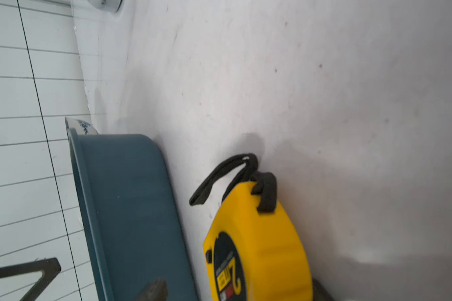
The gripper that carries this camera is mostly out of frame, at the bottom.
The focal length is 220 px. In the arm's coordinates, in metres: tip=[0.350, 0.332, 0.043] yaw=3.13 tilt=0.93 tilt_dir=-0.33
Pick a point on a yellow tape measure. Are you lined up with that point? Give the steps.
Yellow tape measure: pixel (261, 264)
Spot straight below the gripper: (235, 291)
Offset right in the image ≈ 0.016 m
Offset up in the image ≈ 0.021 m
Image right, in the arm's axes = (cos(yaw), sin(yaw)) = (cos(3.13), sin(3.13)) = (-1.000, 0.012)
Image up, in the arm's axes = (-sin(yaw), cos(yaw)) = (-0.012, -1.000)
Move = offset right · image right + offset up · image up = 0.016 · (-1.000, 0.012) + 0.021 · (-0.012, -1.000) = (-0.016, -0.021) m
New position = tip + move = (0.350, 0.332) + (-0.016, -0.021) = (0.334, 0.311) m
Length of the move = √((-0.016)² + (-0.021)²) = 0.026 m
Lined up (within 0.02 m)? 0.026 ≥ 0.02, so no
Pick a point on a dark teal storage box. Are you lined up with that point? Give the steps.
Dark teal storage box: pixel (130, 206)
Spot straight below the gripper: (235, 291)
Offset right in the image ≈ -0.106 m
Offset up in the image ≈ 0.006 m
Image right, in the arm's axes = (cos(yaw), sin(yaw)) = (cos(3.13), sin(3.13)) = (-1.000, 0.012)
Image up, in the arm's axes = (-sin(yaw), cos(yaw)) = (-0.012, -1.000)
Move = offset right · image right + offset up · image up = -0.106 · (-1.000, 0.012) + 0.006 · (-0.012, -1.000) = (0.106, -0.007) m
New position = tip + move = (0.350, 0.332) + (0.106, -0.007) = (0.456, 0.325) m
Length of the move = √(0.106² + (-0.007)²) = 0.106 m
Lined up (within 0.02 m)? 0.106 ≥ 0.02, so no
